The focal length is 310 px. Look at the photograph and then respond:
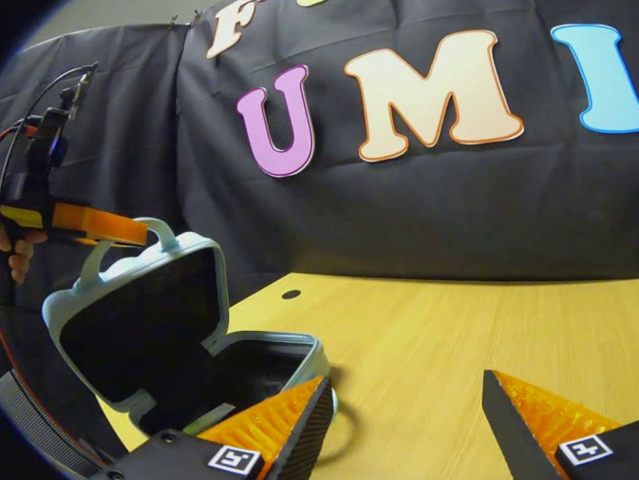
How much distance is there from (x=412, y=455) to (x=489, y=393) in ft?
0.81

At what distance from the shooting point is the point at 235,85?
86.4cm

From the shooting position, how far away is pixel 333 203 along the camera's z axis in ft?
2.53

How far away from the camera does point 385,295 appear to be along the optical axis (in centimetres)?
67.6

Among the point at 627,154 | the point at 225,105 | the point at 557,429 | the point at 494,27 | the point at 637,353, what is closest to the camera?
the point at 557,429

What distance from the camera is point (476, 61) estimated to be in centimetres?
48.6

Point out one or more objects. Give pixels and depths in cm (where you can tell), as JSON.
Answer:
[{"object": "pale lid", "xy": [132, 316]}, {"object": "wooden table", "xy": [516, 345], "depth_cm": 38.1}]

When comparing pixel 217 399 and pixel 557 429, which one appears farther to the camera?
pixel 217 399

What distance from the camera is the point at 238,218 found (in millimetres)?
1000

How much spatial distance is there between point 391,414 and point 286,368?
0.643ft

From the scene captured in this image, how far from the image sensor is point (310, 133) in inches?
28.89

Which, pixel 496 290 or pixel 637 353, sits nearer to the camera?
pixel 637 353

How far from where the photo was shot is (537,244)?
517mm

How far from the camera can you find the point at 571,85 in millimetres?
385

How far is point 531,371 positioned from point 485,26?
784 millimetres

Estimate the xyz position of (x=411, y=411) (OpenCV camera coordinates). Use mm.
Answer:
(106, 259, 333)

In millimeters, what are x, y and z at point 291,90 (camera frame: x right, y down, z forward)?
(-102, -446, 732)

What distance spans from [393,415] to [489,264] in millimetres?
438
